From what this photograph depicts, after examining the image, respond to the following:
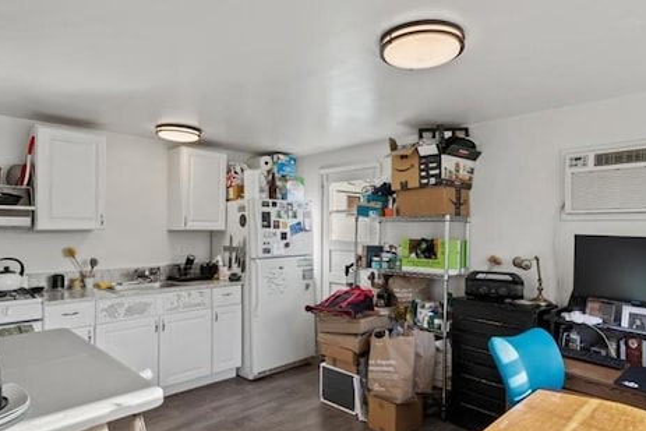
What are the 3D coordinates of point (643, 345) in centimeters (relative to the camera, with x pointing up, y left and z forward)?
(-74, -182, 235)

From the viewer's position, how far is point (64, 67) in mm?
2368

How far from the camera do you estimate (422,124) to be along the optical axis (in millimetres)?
3454

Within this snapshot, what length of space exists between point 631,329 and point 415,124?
2038 mm

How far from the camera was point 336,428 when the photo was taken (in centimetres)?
297

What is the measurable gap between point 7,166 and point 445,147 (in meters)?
3.45

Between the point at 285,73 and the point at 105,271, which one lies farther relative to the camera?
the point at 105,271

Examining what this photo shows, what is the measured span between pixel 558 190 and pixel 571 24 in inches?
57.4

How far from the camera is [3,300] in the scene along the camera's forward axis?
2889 mm

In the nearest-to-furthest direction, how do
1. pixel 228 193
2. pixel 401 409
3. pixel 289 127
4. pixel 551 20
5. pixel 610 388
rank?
pixel 551 20 → pixel 610 388 → pixel 401 409 → pixel 289 127 → pixel 228 193

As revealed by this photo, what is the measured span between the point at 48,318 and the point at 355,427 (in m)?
2.33

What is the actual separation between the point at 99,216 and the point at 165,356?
130 cm

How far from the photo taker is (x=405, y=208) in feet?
11.2

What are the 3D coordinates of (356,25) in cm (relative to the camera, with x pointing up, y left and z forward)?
(81, -15, 185)

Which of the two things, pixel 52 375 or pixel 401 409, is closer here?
pixel 52 375

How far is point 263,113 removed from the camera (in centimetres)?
324

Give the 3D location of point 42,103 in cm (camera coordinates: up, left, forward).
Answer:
(78, 198, 305)

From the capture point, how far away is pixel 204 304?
3.88m

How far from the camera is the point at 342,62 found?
2242 mm

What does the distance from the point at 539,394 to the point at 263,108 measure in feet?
8.00

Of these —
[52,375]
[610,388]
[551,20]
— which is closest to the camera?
[52,375]

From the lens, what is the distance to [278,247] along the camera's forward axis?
419cm
